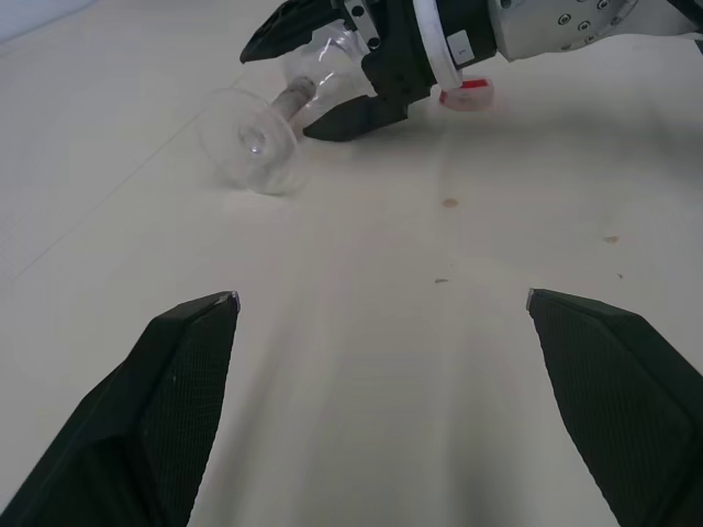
At what distance from the camera does the point at (229,320) appear?
(A) 7cm
(B) 10cm
B
Which has the larger distance to the camera, the point at (197,477) or the point at (406,215)?
(A) the point at (197,477)
(B) the point at (406,215)
B
need distance the point at (323,478) to the point at (168,143)
(A) 6cm
(B) 10cm
(C) 27cm
(D) 16cm
C
Of the point at (323,478) and the point at (168,143), is the latter farther from the camera?
(A) Yes
(B) No
A
Looking at this photo, would you say the point at (249,410) is nearer to the camera than the point at (621,24)?
(A) No
(B) Yes
B
